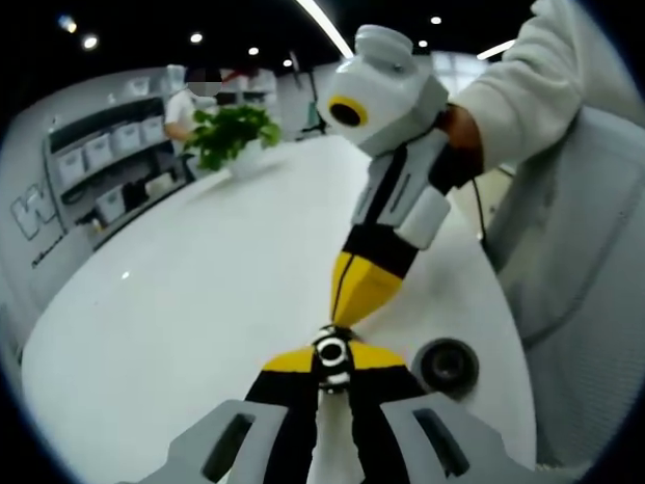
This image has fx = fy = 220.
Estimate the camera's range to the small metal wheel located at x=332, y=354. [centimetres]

12.4cm

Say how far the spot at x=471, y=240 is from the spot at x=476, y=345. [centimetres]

13.8cm

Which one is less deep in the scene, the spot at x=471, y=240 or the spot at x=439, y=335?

the spot at x=439, y=335

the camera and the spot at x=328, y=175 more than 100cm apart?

no

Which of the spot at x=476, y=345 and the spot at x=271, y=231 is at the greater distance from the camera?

the spot at x=271, y=231

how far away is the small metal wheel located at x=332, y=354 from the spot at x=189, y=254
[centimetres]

29.6cm

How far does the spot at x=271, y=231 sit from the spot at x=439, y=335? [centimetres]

26.3cm

